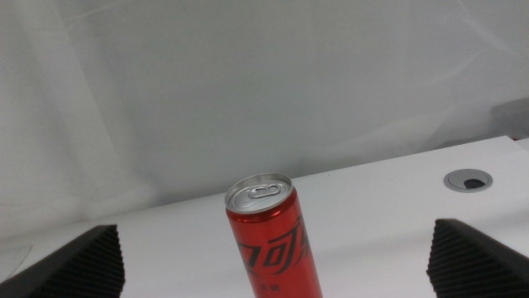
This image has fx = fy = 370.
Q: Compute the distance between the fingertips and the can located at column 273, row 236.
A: 5.7 inches from the fingertips.
